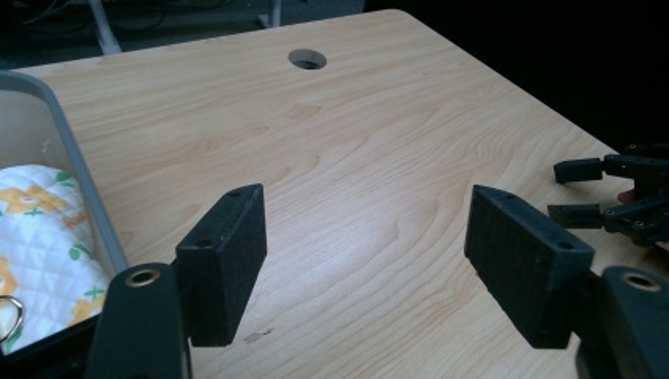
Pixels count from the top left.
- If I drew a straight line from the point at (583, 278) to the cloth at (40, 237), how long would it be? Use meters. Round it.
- about 0.24 m
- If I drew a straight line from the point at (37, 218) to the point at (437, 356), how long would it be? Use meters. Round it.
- about 0.26 m
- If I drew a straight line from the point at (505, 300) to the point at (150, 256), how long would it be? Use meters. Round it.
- about 0.23 m
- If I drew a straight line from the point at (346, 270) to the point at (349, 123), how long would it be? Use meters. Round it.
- about 0.17 m
